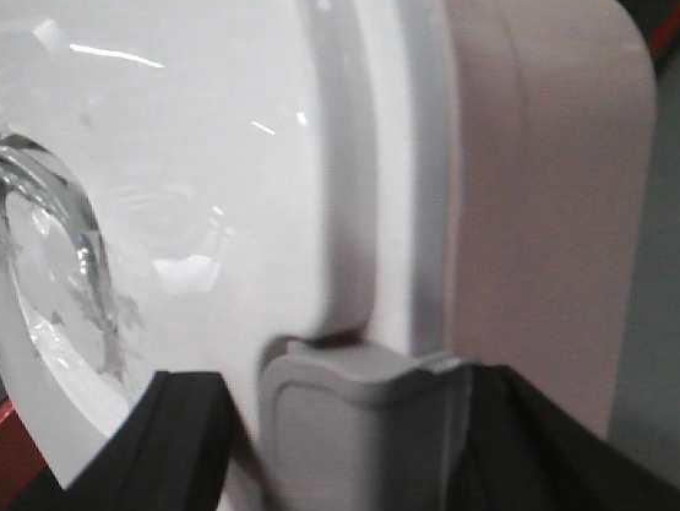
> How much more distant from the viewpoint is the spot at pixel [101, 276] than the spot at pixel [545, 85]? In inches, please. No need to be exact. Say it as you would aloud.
two inches
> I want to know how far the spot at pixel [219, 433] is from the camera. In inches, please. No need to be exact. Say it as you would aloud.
four inches
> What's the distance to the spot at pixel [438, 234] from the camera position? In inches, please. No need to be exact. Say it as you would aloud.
four inches
